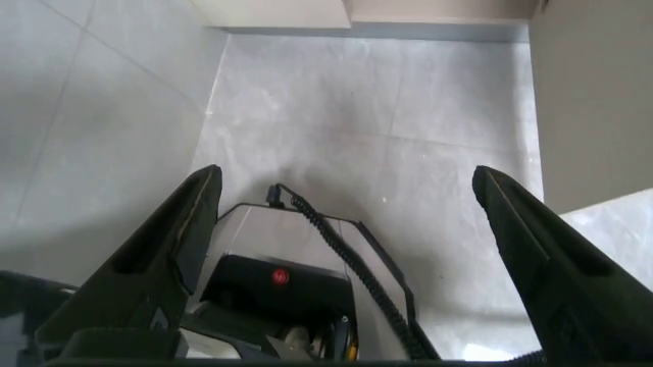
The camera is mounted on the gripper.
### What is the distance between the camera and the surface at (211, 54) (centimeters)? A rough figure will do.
about 99cm

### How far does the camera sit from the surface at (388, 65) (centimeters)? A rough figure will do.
about 87cm

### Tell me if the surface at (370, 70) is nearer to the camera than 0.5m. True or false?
false

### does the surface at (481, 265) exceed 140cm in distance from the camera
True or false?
false

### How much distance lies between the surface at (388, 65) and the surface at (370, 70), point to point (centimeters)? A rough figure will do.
about 5cm

